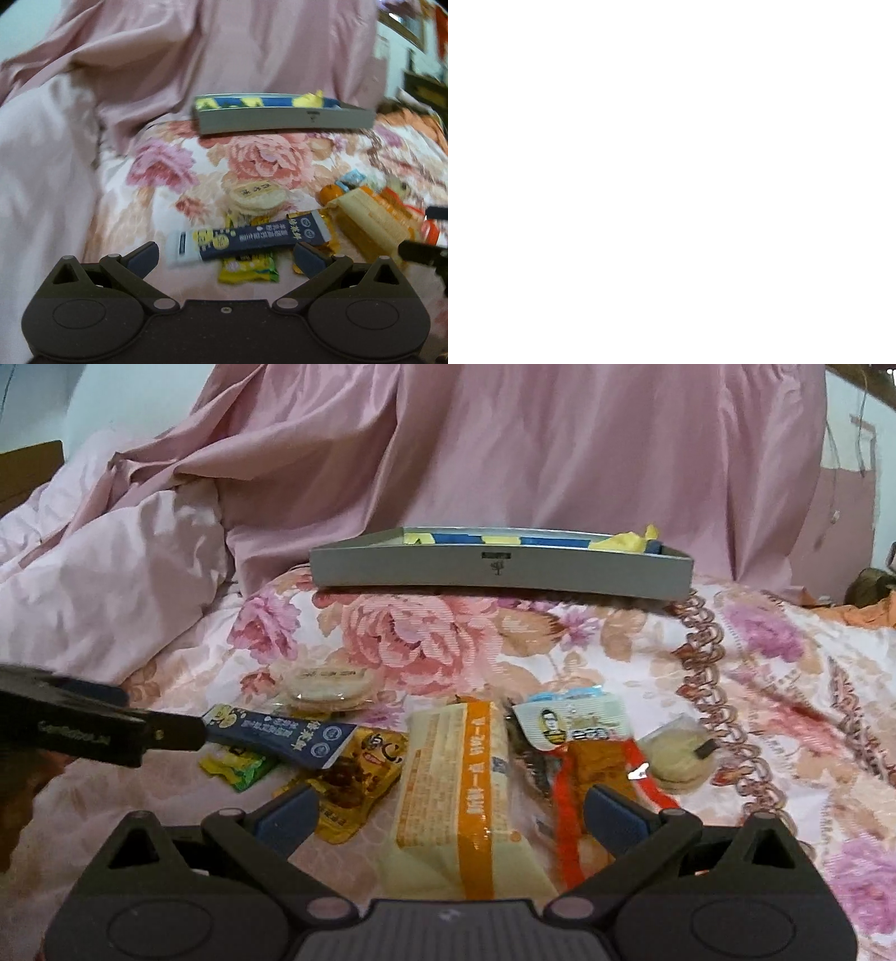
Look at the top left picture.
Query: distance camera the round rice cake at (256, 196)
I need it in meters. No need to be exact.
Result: 0.25 m.
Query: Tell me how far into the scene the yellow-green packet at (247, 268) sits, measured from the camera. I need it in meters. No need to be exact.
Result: 0.19 m.
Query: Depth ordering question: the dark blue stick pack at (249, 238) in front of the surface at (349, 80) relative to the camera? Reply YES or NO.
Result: YES.
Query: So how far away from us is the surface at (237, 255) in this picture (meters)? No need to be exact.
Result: 0.20 m.
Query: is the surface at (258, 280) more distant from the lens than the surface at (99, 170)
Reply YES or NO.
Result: NO.
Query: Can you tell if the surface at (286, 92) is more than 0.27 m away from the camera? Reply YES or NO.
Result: YES.
